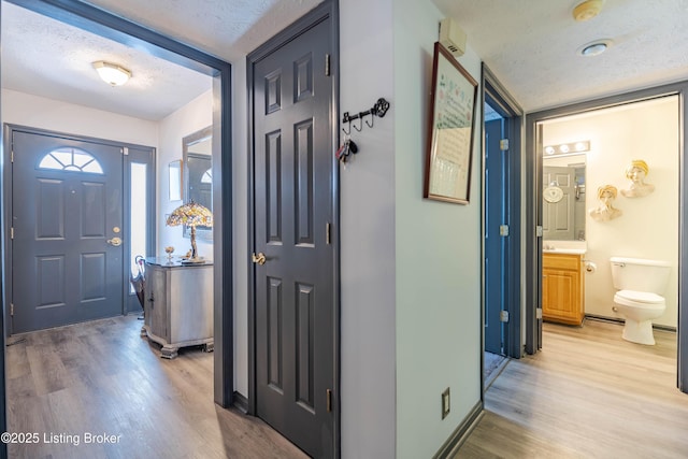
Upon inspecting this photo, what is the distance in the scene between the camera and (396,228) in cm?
126

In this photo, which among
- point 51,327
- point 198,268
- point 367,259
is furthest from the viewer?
point 51,327

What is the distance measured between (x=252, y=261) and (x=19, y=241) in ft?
10.2

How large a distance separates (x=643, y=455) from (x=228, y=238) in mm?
2609

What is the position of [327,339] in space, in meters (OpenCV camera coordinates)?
(-0.08, 0.53, 1.52)

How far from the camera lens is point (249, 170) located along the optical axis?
1.98 m

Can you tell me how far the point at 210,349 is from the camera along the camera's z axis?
296 centimetres

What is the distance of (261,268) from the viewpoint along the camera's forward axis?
1910 mm

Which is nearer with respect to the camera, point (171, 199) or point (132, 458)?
point (132, 458)

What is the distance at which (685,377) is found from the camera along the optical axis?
222cm

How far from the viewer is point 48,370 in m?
2.50

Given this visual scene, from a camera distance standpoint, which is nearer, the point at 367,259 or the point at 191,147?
the point at 367,259

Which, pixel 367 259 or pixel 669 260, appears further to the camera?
pixel 669 260

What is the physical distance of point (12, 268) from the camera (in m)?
3.28

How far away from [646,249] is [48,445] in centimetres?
527

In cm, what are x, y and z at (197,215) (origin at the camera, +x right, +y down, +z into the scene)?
(-137, -13, 295)

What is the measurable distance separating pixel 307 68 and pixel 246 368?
1.81 m

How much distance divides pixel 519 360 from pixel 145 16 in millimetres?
3579

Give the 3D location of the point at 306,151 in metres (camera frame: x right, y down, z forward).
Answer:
(-0.19, -0.41, 1.64)

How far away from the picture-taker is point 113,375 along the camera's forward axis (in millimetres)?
2424

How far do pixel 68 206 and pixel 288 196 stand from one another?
3.40m

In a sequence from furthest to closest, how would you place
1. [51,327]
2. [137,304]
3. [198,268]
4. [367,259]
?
[137,304] → [51,327] → [198,268] → [367,259]

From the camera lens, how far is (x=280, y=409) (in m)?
1.79
